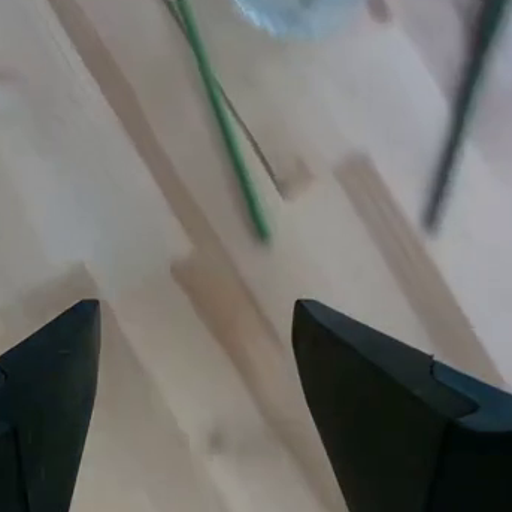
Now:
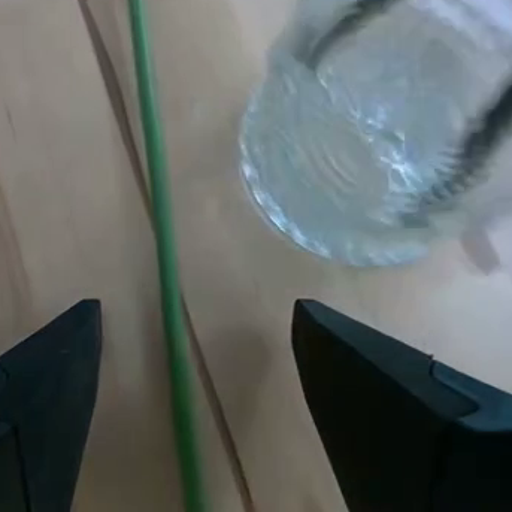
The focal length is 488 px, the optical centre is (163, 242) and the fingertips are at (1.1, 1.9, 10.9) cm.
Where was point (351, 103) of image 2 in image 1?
out of view
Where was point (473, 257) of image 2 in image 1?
[374, 10]
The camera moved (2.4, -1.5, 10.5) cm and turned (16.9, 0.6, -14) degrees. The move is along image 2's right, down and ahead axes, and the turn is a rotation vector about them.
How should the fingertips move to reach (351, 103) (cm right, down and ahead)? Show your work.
Match in image 1: out of view, so can't triangulate
Estimated depth ≈ 13.1 cm
Right of the camera = (x − centre x) × depth ÷ focal length = (351 − 163) × 13.1 ÷ 488 = 5.0 cm
Down from the camera = (y − centre y) × depth ÷ focal length = (103 − 242) × 13.1 ÷ 488 = -3.7 cm
Offset = (right, down, depth) − fingertips = (5.0, -3.7, 13.1) − (1.1, 1.9, 10.9) = (3.9, -5.6, 2.2) cm
Between the fingers? no
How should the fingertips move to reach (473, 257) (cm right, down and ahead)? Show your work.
Match in image 1: (374, 10)
Lens distortion: small
Corrected for the turn = (374, 10) rotated by (-16.9, -0.6, 14) degrees = (382, 219)
Parallax in x = 382 − 473 = -91 px
Pixels from centre = 382 − 163 = 219 px
Depth = (focal length × move right − pixels from centre × move ahead) ÷ parallax = (488 × 2.4 − 219 × 10.5) ÷ (-91) = (1171.2 − 2299.5) ÷ (-91) = -1128.3 ÷ (-91) = 12.4 cm
Right of the camera = (x − centre x) × depth ÷ focal length = (473 − 163) × 12.4 ÷ 488 = 7.9 cm
Down from the camera = (y − centre y) × depth ÷ focal length = (257 − 242) × 12.4 ÷ 488 = 0.4 cm
Offset = (right, down, depth) − fingertips = (7.9, 0.4, 12.4) − (1.1, 1.9, 10.9) = (6.8, -1.5, 1.5) cm
Between the fingers? no
